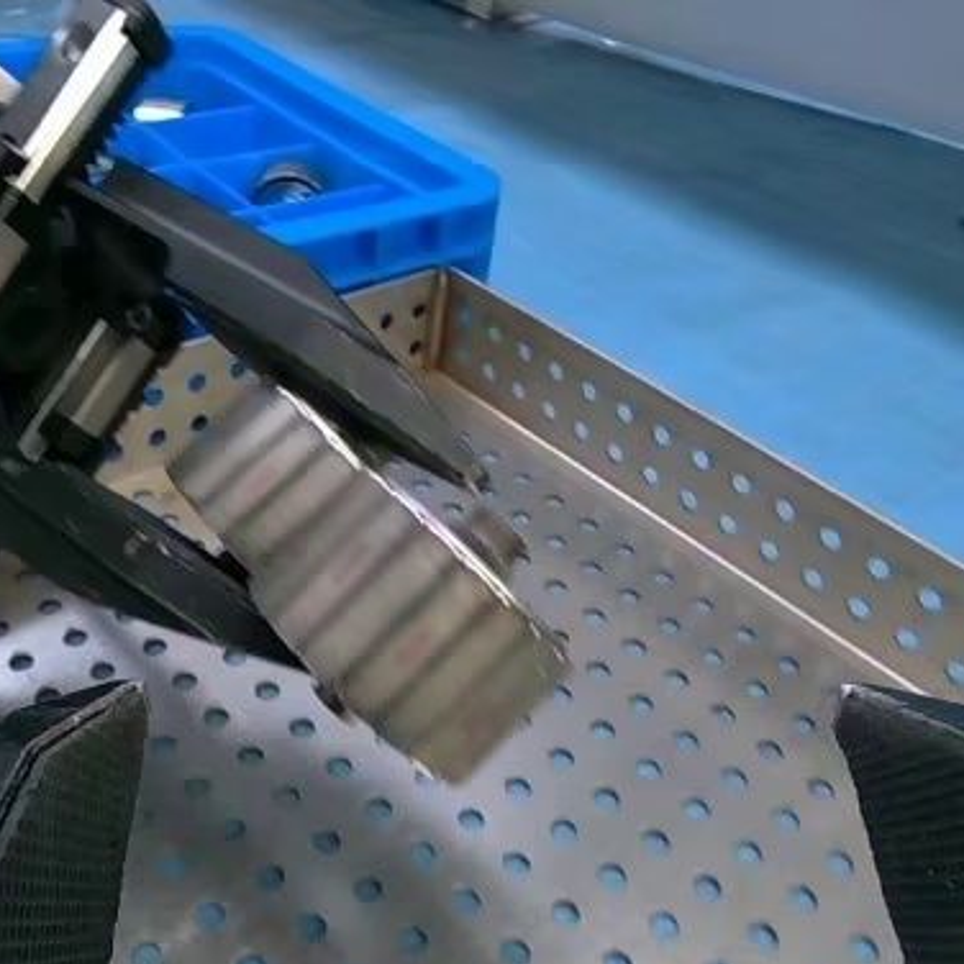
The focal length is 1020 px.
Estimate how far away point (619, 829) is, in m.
0.222
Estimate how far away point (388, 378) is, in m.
0.136
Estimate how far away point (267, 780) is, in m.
0.227
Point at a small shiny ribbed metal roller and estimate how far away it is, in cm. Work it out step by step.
Pixel: (393, 601)
Opposite edges: (224, 417), (523, 716)
Span in the image = sqrt((523 - 224)**2 + (716 - 417)**2) = 423 px
True span ~ 5.2 cm
Depth = focal length * true span / span in the image = 1020 * 5.2 / 423 = 12.5 cm
